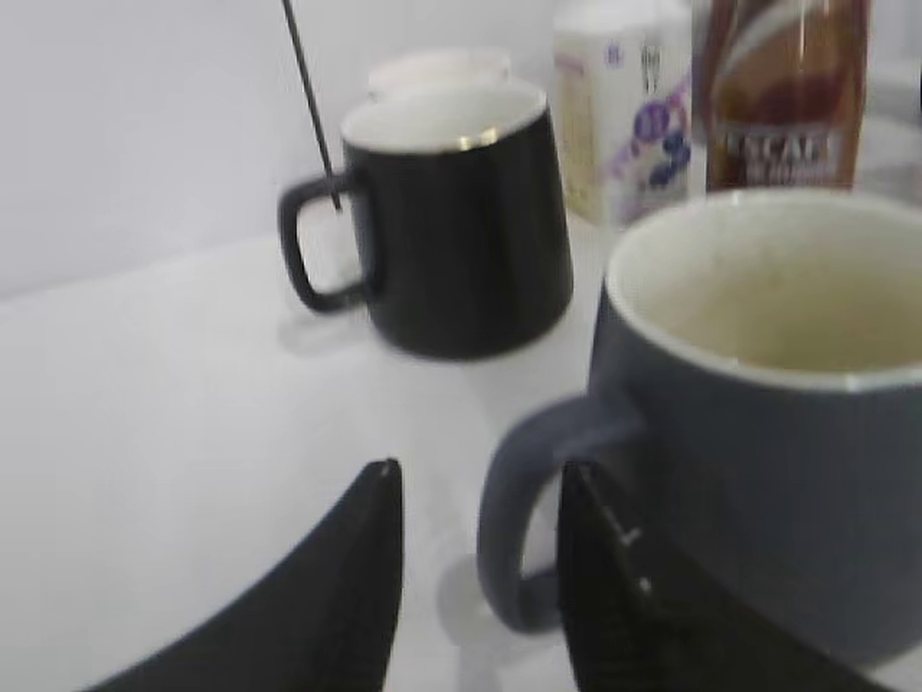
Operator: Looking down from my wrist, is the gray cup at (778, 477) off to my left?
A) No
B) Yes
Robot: A
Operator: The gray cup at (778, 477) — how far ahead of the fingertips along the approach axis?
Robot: 0.9 cm.
